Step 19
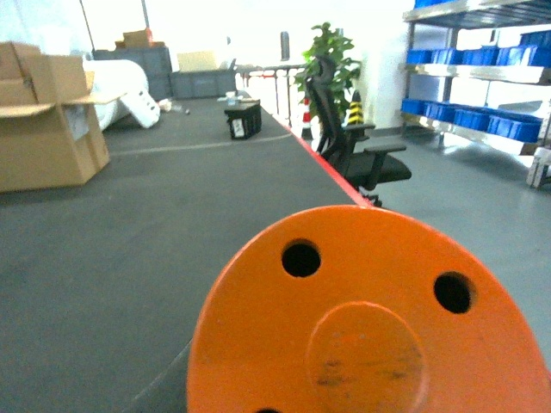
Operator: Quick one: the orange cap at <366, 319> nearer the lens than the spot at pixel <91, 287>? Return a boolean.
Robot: True
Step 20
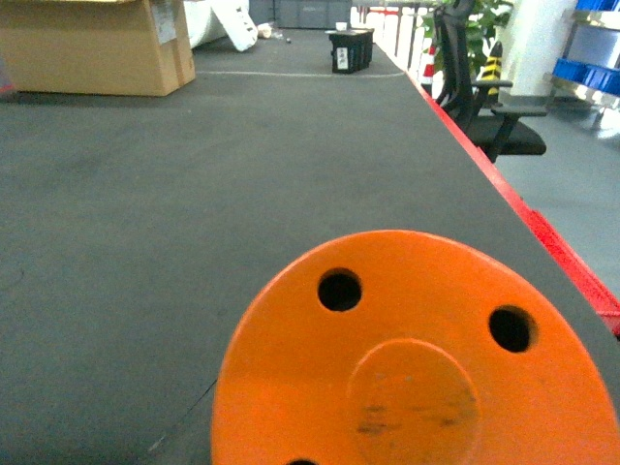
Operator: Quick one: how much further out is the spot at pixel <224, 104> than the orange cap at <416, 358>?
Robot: Estimated 98cm.
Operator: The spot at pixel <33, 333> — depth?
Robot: About 37cm.
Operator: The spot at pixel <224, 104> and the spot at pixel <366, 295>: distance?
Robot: My estimate is 108cm.
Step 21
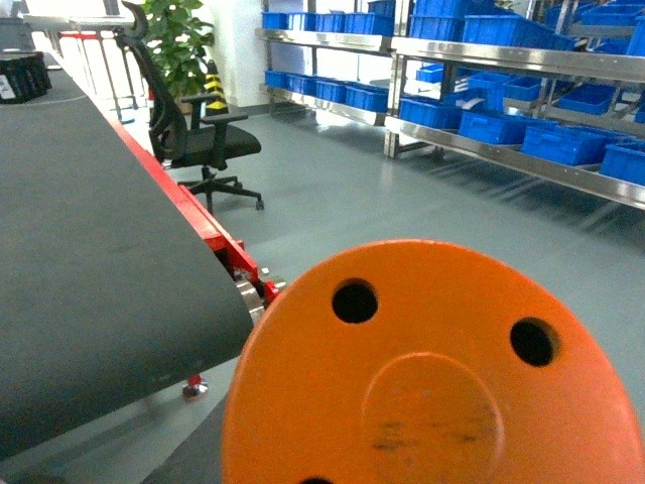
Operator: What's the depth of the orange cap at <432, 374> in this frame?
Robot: About 7cm from the camera.
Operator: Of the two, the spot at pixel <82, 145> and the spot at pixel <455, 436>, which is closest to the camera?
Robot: the spot at pixel <455, 436>
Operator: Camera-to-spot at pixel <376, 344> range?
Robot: Maybe 7cm.
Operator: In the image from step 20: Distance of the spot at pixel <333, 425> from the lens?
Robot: Close to 8cm.
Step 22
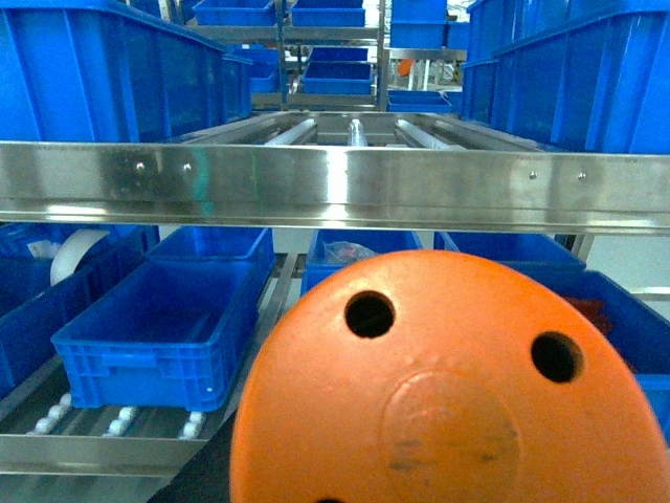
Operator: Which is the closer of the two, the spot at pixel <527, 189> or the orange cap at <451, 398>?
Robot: The orange cap at <451, 398>, it seems.
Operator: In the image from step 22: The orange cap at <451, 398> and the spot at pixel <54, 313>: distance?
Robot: Best guess: 120cm.
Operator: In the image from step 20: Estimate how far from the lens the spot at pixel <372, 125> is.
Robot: Roughly 93cm.
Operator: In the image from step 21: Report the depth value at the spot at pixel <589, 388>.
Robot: That's 7cm.
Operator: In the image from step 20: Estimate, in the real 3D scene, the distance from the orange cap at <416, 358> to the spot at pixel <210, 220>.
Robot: Looks like 51cm.
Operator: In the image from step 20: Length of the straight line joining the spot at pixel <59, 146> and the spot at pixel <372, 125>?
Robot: Roughly 68cm in a straight line.
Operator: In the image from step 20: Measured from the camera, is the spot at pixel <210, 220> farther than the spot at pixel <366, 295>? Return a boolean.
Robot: True
